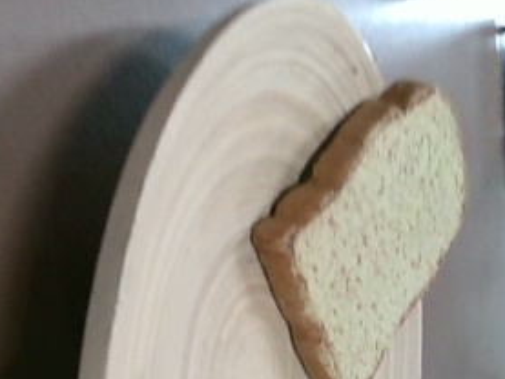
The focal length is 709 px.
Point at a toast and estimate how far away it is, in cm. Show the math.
Location: (373, 239)
Edge pixels: (291, 340), (438, 90)
Span in the image = sqrt((438 - 291)**2 + (340 - 90)**2) = 290 px
Real span ~ 14.2 cm
Depth = focal length * real span / span in the image = 709 * 14.2 / 290 = 34.7 cm
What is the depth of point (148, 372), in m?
0.219
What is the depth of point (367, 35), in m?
0.481
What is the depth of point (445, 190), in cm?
37.3
